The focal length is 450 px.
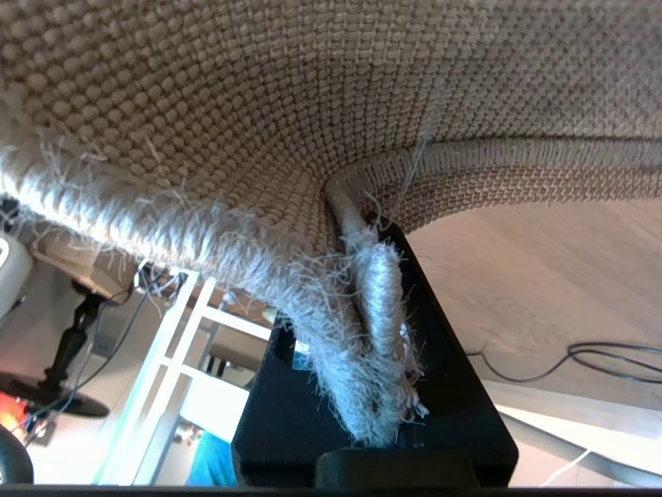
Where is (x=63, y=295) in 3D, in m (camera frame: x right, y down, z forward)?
(-1.038, 0.183, 1.679)

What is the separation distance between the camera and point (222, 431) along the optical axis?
126.2 cm

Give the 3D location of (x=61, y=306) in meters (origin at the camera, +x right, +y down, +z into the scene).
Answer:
(-1.042, 0.222, 1.672)

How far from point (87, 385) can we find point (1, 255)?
840 millimetres

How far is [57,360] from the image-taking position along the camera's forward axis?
153.9 cm

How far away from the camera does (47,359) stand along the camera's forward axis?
160.0 cm

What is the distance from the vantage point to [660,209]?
39.6cm

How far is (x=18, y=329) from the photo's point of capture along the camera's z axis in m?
1.584

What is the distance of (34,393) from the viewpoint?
1454 millimetres

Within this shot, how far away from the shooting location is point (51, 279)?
1.668 m

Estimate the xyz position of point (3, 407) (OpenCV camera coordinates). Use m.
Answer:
(-1.090, 0.527, 1.422)

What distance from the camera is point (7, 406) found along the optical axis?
4.672 ft

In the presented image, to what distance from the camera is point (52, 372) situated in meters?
1.521
